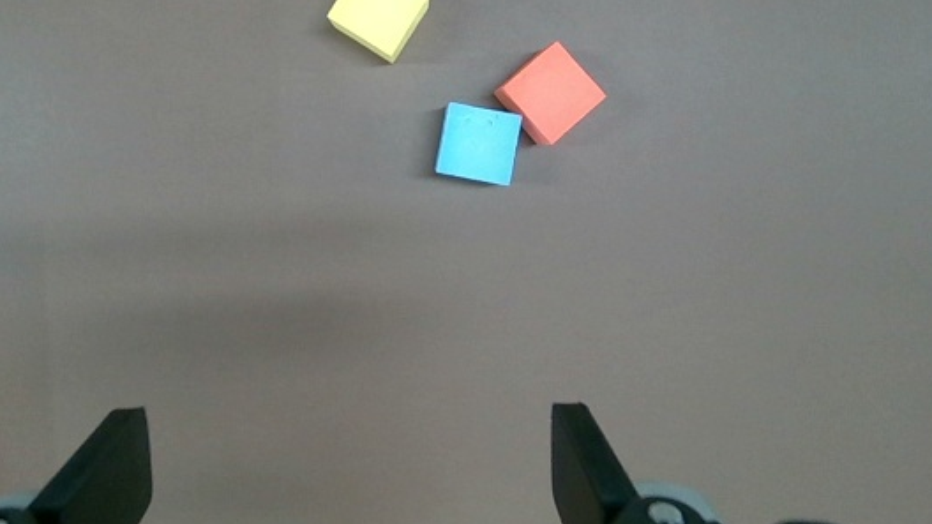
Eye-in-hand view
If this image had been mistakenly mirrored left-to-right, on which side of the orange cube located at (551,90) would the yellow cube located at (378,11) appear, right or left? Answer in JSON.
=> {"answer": "right"}
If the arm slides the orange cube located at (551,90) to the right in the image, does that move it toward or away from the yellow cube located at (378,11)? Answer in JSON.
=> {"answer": "away from"}
